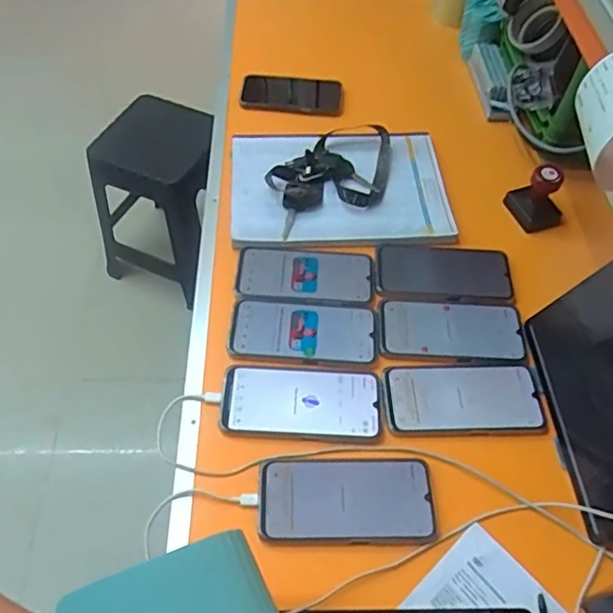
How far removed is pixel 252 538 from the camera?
54.2cm

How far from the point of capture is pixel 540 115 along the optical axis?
826 mm

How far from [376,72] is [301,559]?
912 millimetres

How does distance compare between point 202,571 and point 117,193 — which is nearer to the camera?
point 202,571

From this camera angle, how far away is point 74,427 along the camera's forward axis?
1811 millimetres

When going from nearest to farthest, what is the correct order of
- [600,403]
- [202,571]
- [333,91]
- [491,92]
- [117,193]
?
[202,571]
[600,403]
[491,92]
[333,91]
[117,193]

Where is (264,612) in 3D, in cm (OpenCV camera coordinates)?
(-2.9, 21.1, 39.5)

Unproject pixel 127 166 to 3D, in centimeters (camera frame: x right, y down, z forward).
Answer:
(-43.6, -34.0, 138.7)

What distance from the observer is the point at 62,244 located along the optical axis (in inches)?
71.80

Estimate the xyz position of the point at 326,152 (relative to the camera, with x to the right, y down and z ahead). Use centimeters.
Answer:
(2.9, -21.7, 80.7)

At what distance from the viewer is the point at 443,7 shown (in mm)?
1059

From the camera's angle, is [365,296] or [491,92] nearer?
[365,296]

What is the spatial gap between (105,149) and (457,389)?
109.1 cm

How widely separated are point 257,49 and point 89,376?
114.5cm

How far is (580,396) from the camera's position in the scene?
0.683 meters

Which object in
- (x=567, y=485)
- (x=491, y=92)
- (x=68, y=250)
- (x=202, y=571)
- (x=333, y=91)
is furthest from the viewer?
(x=68, y=250)

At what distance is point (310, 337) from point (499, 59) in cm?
61.2

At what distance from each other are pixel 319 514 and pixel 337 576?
5.7cm

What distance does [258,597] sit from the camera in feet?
1.303

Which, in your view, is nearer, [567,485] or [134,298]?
[567,485]

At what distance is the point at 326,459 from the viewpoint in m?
0.587

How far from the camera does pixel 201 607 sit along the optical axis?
1.252ft

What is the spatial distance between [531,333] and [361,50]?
70.4 centimetres
